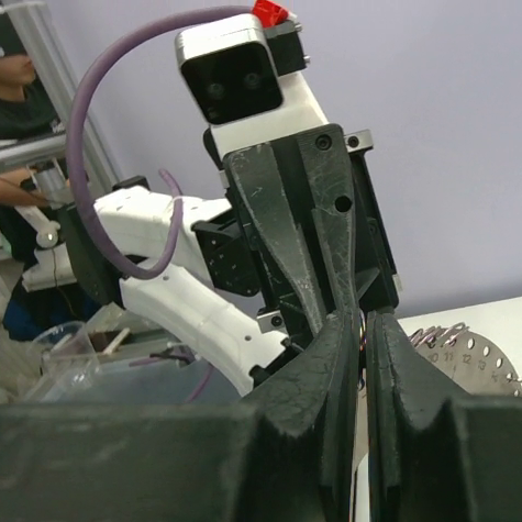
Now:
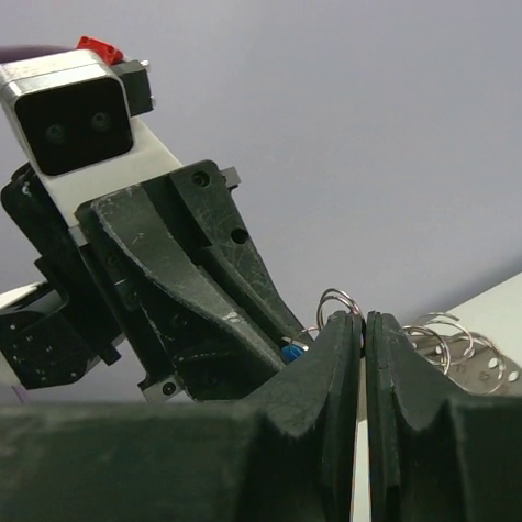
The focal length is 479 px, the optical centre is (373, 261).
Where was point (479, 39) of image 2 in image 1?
out of view
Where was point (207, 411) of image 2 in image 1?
on the gripper
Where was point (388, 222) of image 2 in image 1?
out of view
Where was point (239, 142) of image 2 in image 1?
[423, 70]
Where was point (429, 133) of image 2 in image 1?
out of view
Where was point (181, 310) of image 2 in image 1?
moved
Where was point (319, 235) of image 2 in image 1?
[481, 178]
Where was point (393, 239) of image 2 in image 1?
out of view
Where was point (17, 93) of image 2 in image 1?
moved
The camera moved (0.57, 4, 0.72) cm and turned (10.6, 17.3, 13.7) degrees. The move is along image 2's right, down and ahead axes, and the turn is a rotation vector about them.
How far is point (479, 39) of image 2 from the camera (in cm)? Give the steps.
Match in image 1: out of view, so can't triangulate
Estimated depth ≈ 71.3 cm
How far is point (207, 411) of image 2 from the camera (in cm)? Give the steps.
Match in image 1: it moves with the camera, so can't triangulate
Estimated depth ≈ 3.4 cm
